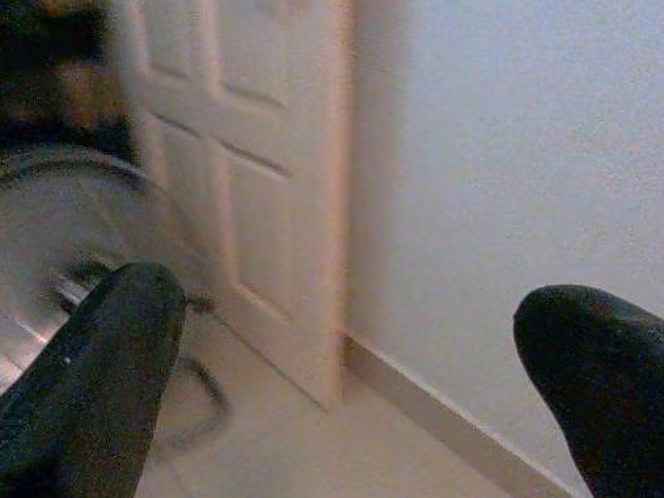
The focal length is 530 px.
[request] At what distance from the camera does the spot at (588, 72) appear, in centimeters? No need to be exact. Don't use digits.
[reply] sixty-one centimetres
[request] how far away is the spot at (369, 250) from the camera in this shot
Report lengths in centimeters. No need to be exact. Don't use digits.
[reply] ninety-seven centimetres
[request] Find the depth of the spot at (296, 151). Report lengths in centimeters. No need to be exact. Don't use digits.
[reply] eighty-six centimetres
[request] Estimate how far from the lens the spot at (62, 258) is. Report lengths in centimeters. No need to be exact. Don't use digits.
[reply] eighty-one centimetres
